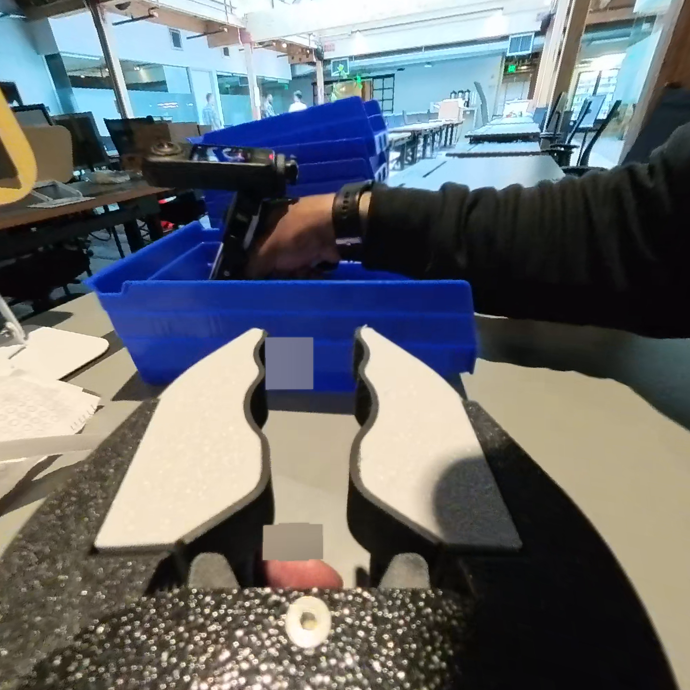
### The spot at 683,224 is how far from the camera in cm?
Approx. 27.7 centimetres.

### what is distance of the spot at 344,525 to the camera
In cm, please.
Approx. 20.8 centimetres.

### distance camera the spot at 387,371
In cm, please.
Approx. 10.4 centimetres.

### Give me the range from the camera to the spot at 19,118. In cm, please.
Approx. 191.4 centimetres.

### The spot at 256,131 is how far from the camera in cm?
Approx. 57.6 centimetres.

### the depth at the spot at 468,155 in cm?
Approx. 305.6 centimetres.

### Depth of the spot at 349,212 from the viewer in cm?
Approx. 32.7 centimetres.

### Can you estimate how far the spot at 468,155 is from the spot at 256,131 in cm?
Approx. 291.3 centimetres.

